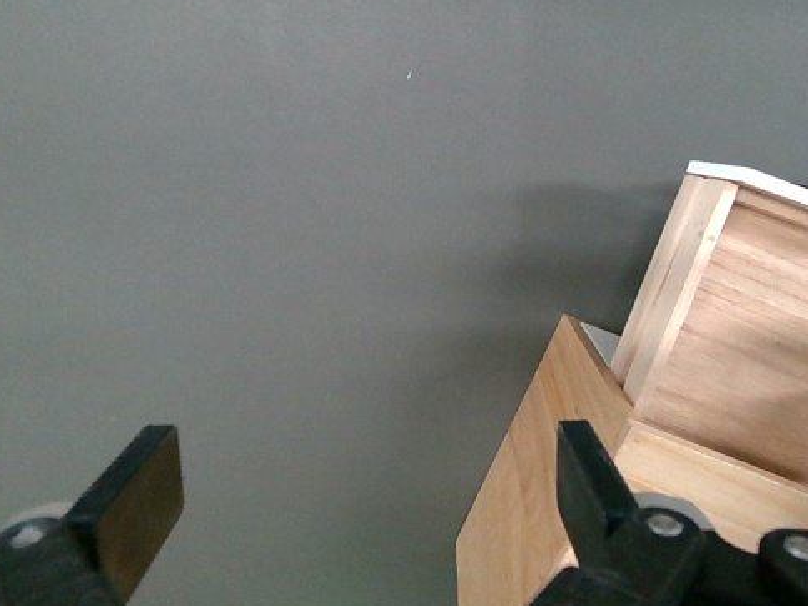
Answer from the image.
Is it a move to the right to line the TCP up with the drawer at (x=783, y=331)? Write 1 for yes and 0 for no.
1
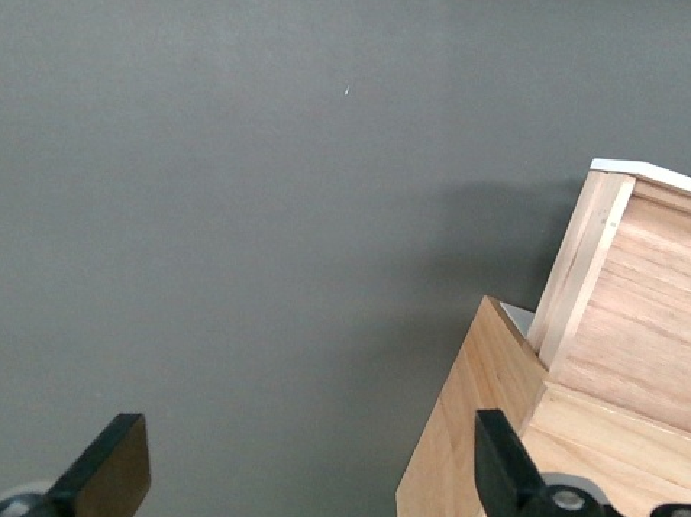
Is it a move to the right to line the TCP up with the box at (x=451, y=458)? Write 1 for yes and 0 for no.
1
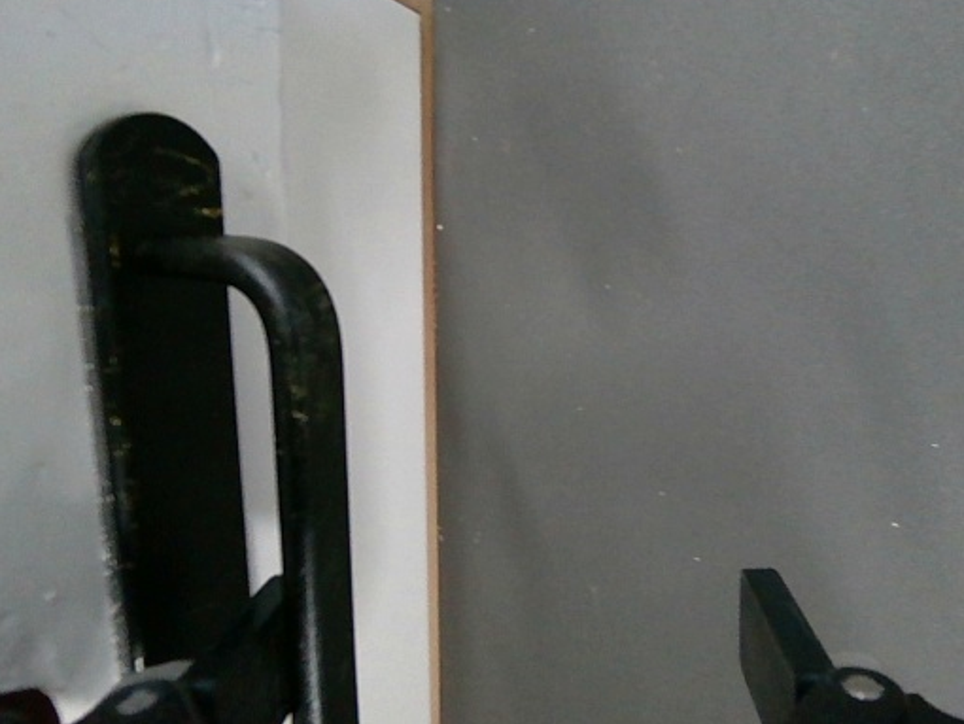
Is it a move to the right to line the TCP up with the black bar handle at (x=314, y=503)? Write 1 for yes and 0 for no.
0
